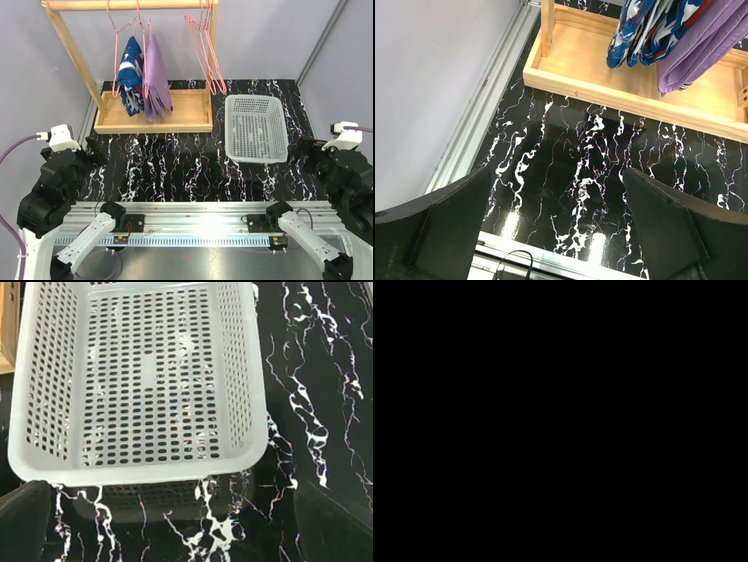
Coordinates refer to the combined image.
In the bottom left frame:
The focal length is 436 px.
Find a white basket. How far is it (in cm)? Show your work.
Pixel: (33, 363)
Opposite edges: (16, 357), (258, 336)
Apparent size = √((258 − 16)² + (357 − 336)²) = 243 px
Real size ≈ 26.6 cm
Distance from the camera = focal length × real size / apparent size = 436 × 26.6 / 243 = 47.7 cm
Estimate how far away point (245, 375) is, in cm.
46.6
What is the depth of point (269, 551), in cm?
48.5
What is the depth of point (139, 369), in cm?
58.0
